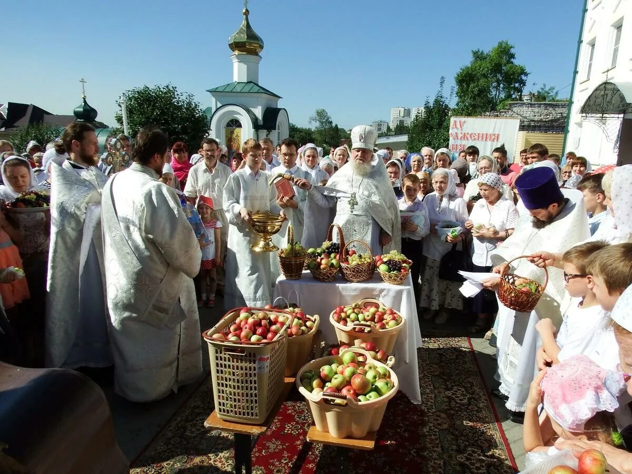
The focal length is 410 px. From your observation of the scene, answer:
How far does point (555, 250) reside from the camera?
3.15 m

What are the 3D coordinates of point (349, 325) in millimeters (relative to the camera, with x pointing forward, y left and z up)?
(3027, -250, -662)

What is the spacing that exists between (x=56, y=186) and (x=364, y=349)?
2942 millimetres

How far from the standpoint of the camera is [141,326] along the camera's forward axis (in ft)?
10.8

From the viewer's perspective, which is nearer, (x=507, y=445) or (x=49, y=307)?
(x=507, y=445)

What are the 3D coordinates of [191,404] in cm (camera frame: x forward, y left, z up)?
(352, 108, -145)

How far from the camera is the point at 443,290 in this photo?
18.2 feet

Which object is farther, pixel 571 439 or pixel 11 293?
pixel 11 293

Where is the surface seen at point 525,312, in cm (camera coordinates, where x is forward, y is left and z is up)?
(315, -163, -59)

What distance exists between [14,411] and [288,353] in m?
1.72

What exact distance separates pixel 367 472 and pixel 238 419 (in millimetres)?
1045

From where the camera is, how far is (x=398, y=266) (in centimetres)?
349

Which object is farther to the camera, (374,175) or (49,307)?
(374,175)

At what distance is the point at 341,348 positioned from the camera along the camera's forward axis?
9.53 ft

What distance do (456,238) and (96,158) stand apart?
398cm

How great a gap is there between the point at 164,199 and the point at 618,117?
13849mm

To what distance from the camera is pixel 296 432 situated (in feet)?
10.4

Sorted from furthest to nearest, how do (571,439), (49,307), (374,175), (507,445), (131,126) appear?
1. (131,126)
2. (374,175)
3. (49,307)
4. (507,445)
5. (571,439)

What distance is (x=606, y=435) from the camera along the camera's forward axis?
1611mm

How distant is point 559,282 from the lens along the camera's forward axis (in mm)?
3266

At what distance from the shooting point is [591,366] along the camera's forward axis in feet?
5.51

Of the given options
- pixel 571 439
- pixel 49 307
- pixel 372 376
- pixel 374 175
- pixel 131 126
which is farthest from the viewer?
pixel 131 126

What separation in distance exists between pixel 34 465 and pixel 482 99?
199 feet
